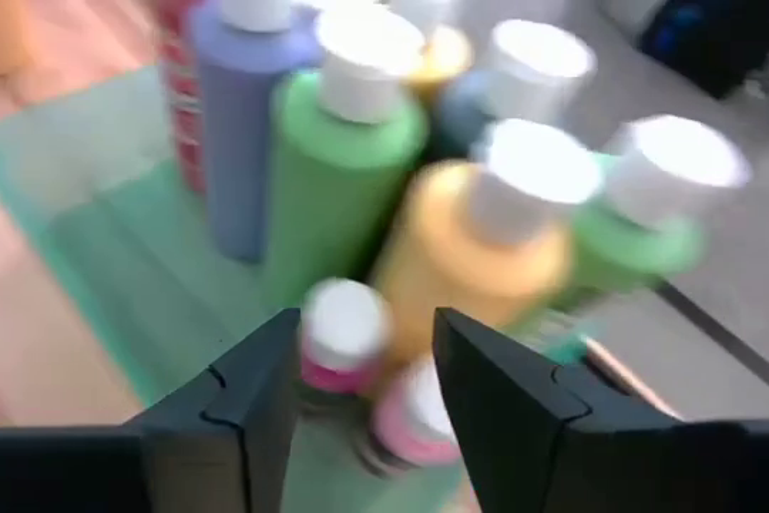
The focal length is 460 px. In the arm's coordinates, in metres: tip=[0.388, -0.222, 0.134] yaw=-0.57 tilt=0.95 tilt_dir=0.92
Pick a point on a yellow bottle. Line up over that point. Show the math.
Yellow bottle: pixel (476, 254)
Where the gripper would land: (321, 445)
Gap right in the picture ≈ 0.030 m
Gap up in the picture ≈ 0.025 m
Picture right, in the arm's axes = (cos(yaw), sin(yaw)) = (cos(-0.57), sin(-0.57)) = (0.842, -0.540)
Picture up, in the arm's axes = (-sin(yaw), cos(yaw)) = (0.540, 0.842)
Move = gap right × picture right + gap up × picture up = 0.030 × (0.842, -0.540) + 0.025 × (0.540, 0.842) = (0.039, 0.005) m
Target = tip + move = (0.388, -0.222) + (0.039, 0.005) = (0.427, -0.217) m
Distance to move = √(0.039² + 0.005²) = 0.039 m
Lined up already (within 0.02 m)? 0.039 ≥ 0.02, so no
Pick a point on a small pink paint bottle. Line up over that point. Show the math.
Small pink paint bottle: pixel (343, 312)
Where the gripper would land: (321, 445)
Gap right in the picture ≈ -0.002 m
Gap up in the picture ≈ 0.022 m
Picture right, in the arm's axes = (cos(yaw), sin(yaw)) = (cos(-0.57), sin(-0.57)) = (0.842, -0.540)
Picture up, in the arm's axes = (-sin(yaw), cos(yaw)) = (0.540, 0.842)
Move = gap right × picture right + gap up × picture up = -0.002 × (0.842, -0.540) + 0.022 × (0.540, 0.842) = (0.010, 0.020) m
Target = tip + move = (0.388, -0.222) + (0.010, 0.020) = (0.398, -0.202) m
Distance to move = √(0.010² + 0.020²) = 0.022 m
Lined up already (within 0.02 m)? 0.022 ≥ 0.02, so no
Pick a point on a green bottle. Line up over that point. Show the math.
Green bottle: pixel (351, 120)
Where the gripper would land: (321, 445)
Gap right in the picture ≈ -0.005 m (measured parallel to the ground, though from here the point appears right of the landing spot)
Gap up in the picture ≈ 0.066 m
Picture right, in the arm's axes = (cos(yaw), sin(yaw)) = (cos(-0.57), sin(-0.57)) = (0.842, -0.540)
Picture up, in the arm's axes = (-sin(yaw), cos(yaw)) = (0.540, 0.842)
Move = gap right × picture right + gap up × picture up = -0.005 × (0.842, -0.540) + 0.066 × (0.540, 0.842) = (0.031, 0.058) m
Target = tip + move = (0.388, -0.222) + (0.031, 0.058) = (0.419, -0.164) m
Distance to move = √(0.031² + 0.058²) = 0.066 m
Lined up already (within 0.02 m)? 0.066 ≥ 0.02, so no
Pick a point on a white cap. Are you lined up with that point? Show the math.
White cap: pixel (679, 163)
Where the gripper would land: (321, 445)
Gap right in the picture ≈ 0.081 m
Gap up in the picture ≈ 0.044 m
Picture right, in the arm's axes = (cos(yaw), sin(yaw)) = (cos(-0.57), sin(-0.57)) = (0.842, -0.540)
Picture up, in the arm's axes = (-sin(yaw), cos(yaw)) = (0.540, 0.842)
Move = gap right × picture right + gap up × picture up = 0.081 × (0.842, -0.540) + 0.044 × (0.540, 0.842) = (0.092, -0.007) m
Target = tip + move = (0.388, -0.222) + (0.092, -0.007) = (0.480, -0.229) m
Distance to move = √(0.092² + (-0.007)²) = 0.092 m
Lined up (within 0.02 m)? 0.092 ≥ 0.02, so no
